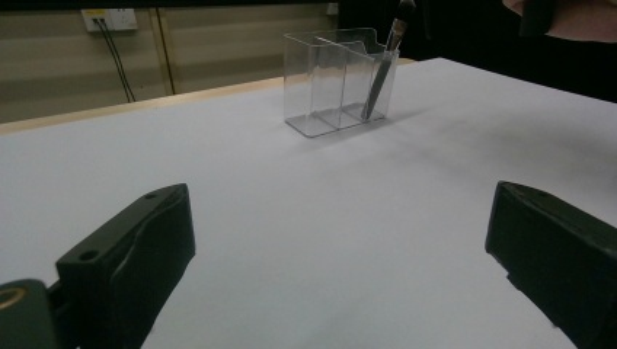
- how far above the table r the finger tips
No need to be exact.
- about 0.10 meters
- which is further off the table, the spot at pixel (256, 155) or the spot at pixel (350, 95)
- the spot at pixel (350, 95)
